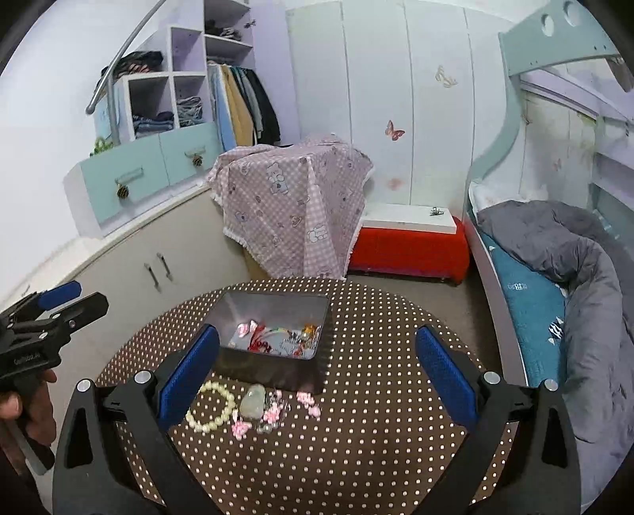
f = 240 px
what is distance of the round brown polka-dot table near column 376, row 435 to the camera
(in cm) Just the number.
19.0

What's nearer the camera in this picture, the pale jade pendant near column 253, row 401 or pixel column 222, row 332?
pale jade pendant near column 253, row 401

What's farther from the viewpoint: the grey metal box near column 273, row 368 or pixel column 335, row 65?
pixel column 335, row 65

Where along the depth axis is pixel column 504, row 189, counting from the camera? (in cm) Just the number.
119.2

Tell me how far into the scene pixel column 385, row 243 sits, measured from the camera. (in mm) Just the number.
1356

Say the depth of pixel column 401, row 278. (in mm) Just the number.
1487

